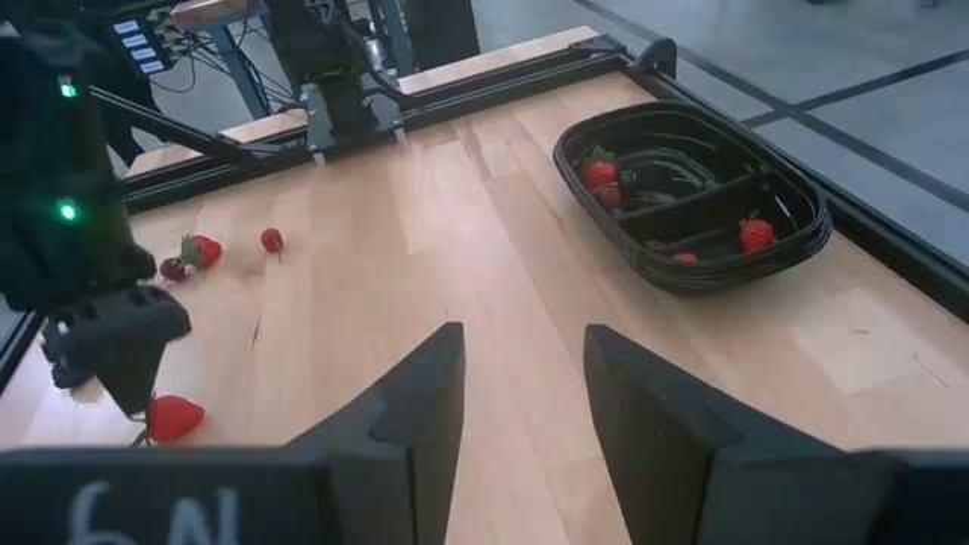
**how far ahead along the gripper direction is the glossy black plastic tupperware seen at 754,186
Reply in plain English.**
Approx. 30.4 centimetres.

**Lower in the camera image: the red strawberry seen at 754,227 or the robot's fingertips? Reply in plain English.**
In the camera image, the robot's fingertips appear lower than the red strawberry seen at 754,227.

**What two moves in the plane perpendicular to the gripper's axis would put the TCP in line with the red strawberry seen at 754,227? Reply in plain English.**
Move the gripper 19.9 centimetres to the right and 4.5 centimetres down.

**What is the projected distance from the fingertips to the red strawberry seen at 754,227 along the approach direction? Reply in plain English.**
27.6 centimetres.

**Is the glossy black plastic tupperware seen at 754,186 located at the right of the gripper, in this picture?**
Yes.

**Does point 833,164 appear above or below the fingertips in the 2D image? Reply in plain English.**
Point 833,164 appears above the fingertips in the 2D image.

